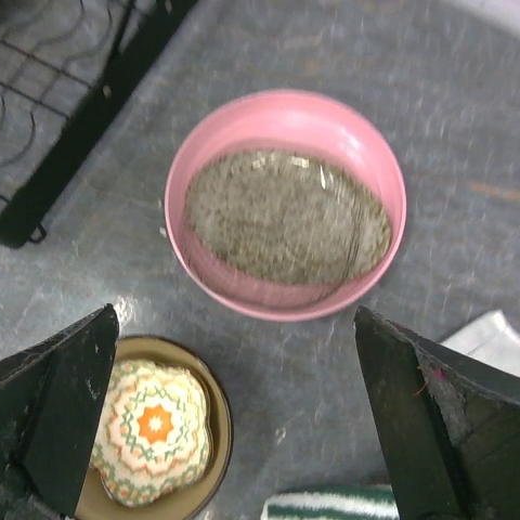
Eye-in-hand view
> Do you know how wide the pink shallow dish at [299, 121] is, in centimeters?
19.8 cm
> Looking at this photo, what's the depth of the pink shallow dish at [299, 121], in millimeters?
381 mm
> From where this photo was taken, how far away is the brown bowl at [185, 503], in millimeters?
276 mm
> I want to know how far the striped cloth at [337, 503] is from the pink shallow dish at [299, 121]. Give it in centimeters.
30.7 cm
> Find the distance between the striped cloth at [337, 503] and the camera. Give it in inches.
11.4 in
